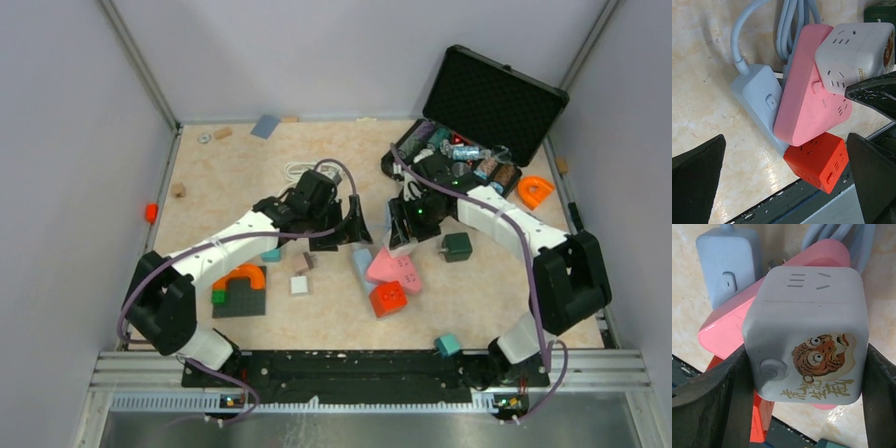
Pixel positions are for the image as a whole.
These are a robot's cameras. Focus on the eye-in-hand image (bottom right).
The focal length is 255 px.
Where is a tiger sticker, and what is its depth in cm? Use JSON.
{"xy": [822, 356], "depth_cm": 11.1}
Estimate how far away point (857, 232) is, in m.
0.18
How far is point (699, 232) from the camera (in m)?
0.24
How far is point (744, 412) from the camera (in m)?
0.10
